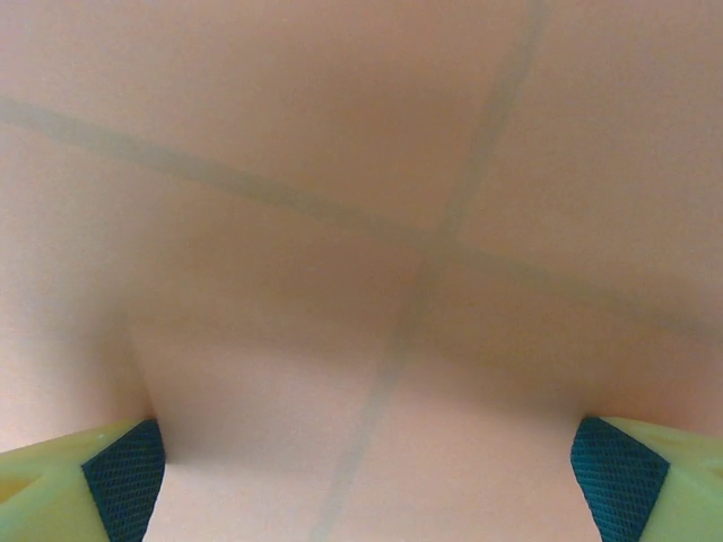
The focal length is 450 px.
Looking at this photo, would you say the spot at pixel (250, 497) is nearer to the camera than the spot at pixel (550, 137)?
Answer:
No.
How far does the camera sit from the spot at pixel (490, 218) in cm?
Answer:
Measured from the camera, the spot at pixel (490, 218) is 7 cm away.
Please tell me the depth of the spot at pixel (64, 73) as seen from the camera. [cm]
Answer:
The depth of the spot at pixel (64, 73) is 7 cm.
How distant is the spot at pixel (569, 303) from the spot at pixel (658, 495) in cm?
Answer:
The segment joining the spot at pixel (658, 495) and the spot at pixel (569, 303) has a length of 3 cm.
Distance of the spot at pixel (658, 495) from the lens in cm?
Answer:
In this image, the depth of the spot at pixel (658, 495) is roughly 7 cm.
